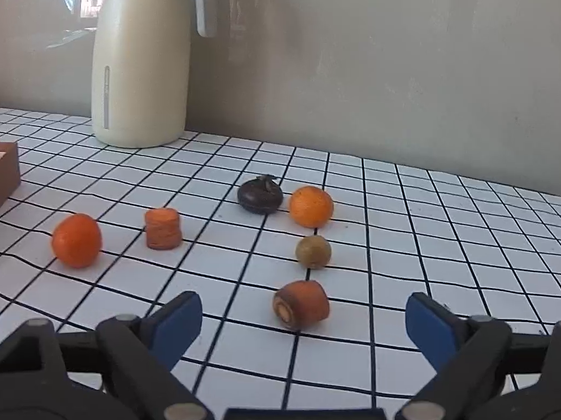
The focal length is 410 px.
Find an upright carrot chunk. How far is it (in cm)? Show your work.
Pixel: (162, 228)
Edge pixels: (161, 207), (165, 250)
Span in the image = sqrt((165 - 161)^2 + (250 - 207)^2) = 43 px
Physical span: about 3.4 cm
Distance from the camera = focal length * physical span / span in the image = 410 * 3.4 / 43 = 32.4 cm
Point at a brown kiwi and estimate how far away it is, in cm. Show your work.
Pixel: (313, 250)
Edge pixels: (295, 252), (331, 252)
Span in the image = 331 - 295 = 36 px
Physical span: about 2.7 cm
Distance from the camera = focal length * physical span / span in the image = 410 * 2.7 / 36 = 30.8 cm
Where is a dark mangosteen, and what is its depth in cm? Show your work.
Pixel: (260, 195)
Edge pixels: (240, 206), (280, 188)
Span in the image = sqrt((280 - 240)^2 + (206 - 188)^2) = 44 px
Physical span: about 4.2 cm
Distance from the camera = focal length * physical span / span in the image = 410 * 4.2 / 44 = 39.1 cm
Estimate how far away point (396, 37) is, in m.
0.53
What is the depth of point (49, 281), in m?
0.24
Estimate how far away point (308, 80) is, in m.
0.57
